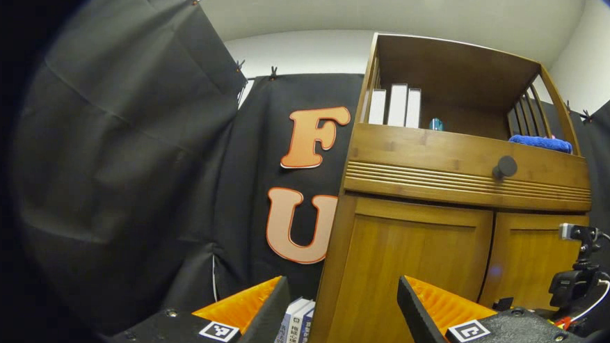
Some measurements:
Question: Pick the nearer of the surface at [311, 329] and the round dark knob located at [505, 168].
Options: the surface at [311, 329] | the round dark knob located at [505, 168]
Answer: the round dark knob located at [505, 168]

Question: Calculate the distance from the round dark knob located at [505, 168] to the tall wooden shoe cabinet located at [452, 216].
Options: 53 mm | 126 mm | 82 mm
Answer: 126 mm

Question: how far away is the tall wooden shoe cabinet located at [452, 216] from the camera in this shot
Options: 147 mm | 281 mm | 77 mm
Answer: 281 mm

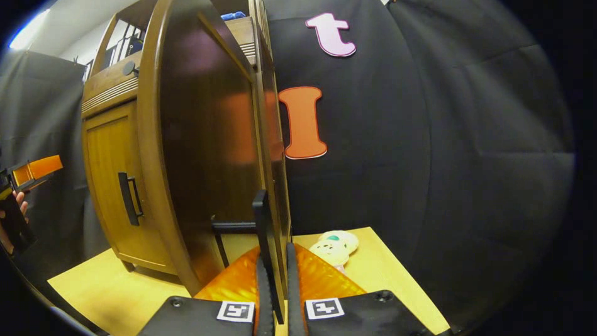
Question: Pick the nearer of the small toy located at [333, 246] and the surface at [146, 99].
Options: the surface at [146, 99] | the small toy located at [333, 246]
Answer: the surface at [146, 99]

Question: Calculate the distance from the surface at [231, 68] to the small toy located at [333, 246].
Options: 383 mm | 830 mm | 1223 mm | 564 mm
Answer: 564 mm

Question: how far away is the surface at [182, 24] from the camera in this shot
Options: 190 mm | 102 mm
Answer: 102 mm

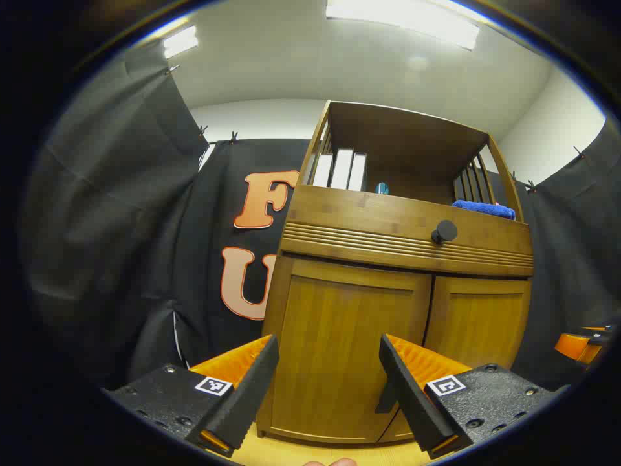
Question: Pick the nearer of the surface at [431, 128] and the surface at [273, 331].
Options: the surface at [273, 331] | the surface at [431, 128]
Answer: the surface at [273, 331]

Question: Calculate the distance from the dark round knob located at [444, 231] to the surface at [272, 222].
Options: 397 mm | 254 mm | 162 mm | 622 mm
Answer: 622 mm

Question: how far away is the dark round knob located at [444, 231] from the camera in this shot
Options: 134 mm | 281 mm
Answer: 281 mm

